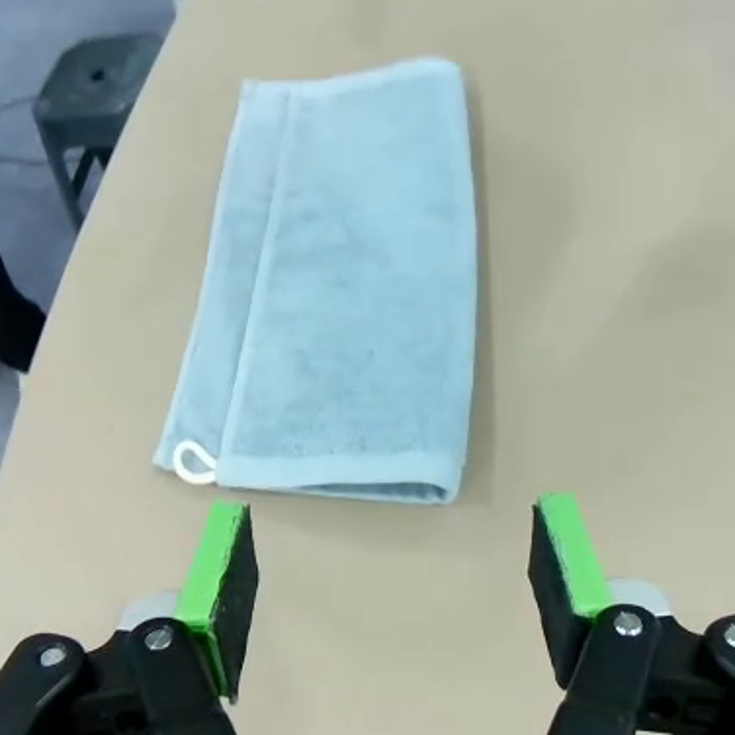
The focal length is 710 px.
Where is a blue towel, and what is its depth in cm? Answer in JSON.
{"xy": [327, 366], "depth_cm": 43.9}
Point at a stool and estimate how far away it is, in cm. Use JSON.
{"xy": [88, 94], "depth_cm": 129.6}
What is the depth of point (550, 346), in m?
0.442
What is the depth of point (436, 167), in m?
0.518
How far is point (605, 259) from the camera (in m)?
0.474
